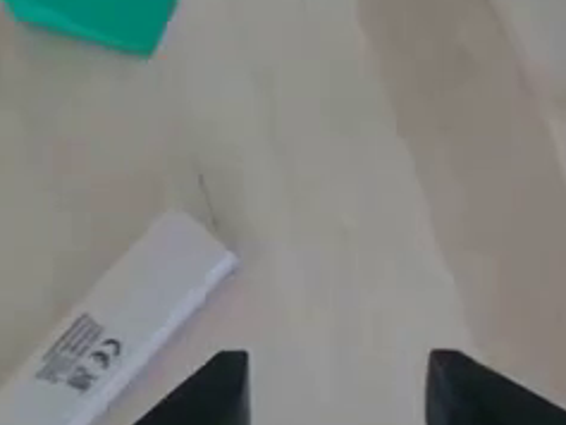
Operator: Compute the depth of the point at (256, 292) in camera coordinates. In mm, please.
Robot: ~274 millimeters
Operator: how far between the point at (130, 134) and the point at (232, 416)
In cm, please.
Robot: ~23.0 centimeters
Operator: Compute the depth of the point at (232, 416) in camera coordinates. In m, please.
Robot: ~0.082 meters
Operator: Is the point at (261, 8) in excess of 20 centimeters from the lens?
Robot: Yes
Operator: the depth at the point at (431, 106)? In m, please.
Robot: ~0.287 meters
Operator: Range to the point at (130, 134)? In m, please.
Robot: ~0.300 meters
